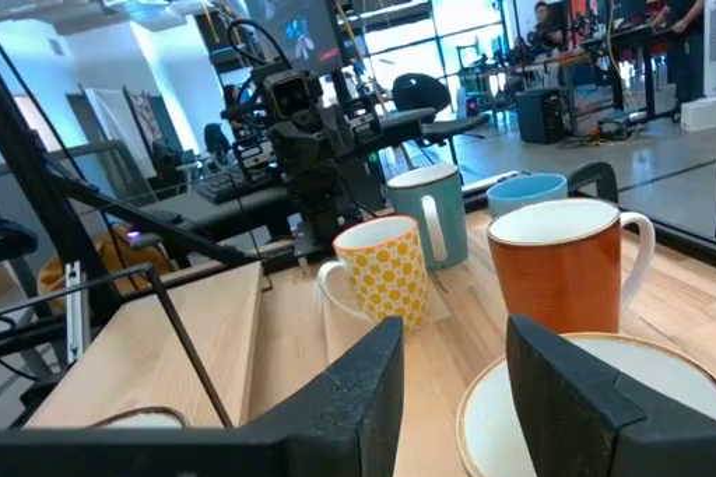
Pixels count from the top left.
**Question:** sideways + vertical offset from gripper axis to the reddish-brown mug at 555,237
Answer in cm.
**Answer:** Right 8.0cm and down 4.2cm

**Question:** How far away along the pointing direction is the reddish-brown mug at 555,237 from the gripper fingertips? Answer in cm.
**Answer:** Approximately 19.6cm

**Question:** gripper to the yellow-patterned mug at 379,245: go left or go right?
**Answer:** Left

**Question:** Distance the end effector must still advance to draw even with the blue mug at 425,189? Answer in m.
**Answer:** Approximately 0.442m

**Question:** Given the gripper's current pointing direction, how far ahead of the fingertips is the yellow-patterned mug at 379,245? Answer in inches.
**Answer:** Approximately 11.7in

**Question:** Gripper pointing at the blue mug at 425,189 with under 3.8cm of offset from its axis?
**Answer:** No

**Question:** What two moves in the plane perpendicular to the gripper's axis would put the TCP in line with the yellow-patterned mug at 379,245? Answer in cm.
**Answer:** Left 5.0cm and down 8.4cm

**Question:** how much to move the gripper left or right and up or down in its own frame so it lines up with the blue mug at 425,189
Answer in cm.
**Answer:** Left 0.7cm and down 6.4cm

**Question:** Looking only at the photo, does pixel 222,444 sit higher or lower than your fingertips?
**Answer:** Lower

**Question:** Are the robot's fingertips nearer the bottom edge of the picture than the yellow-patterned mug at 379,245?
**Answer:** Yes

